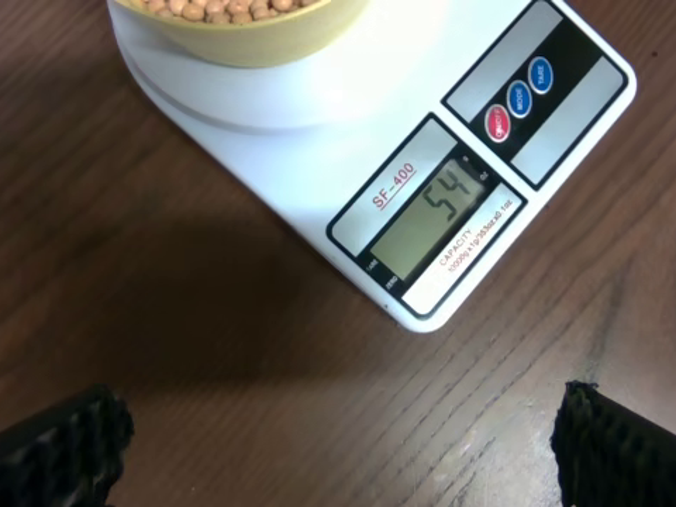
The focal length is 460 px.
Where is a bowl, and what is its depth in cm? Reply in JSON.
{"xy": [275, 41], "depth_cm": 14.8}
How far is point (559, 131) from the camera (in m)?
0.193
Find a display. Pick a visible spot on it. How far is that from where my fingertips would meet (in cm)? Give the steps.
Where the fingertips would meet: pixel (341, 415), depth ≈ 9.5 cm
Display: pixel (449, 195), depth ≈ 18.7 cm
Ahead = object depth − fingertip depth = 18.7 − 9.5 = 9.2 cm
Right of the fingertips ≈ 4.3 cm
Down from the fingertips ≈ -5.8 cm
Distance = √(ahead² + right² + down²) = √(9.2² + 4.3² + (-5.8)²) = 11.7 cm
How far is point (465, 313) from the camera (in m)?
0.197
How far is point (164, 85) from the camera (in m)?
0.183
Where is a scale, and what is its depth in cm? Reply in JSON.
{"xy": [406, 140], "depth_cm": 18.7}
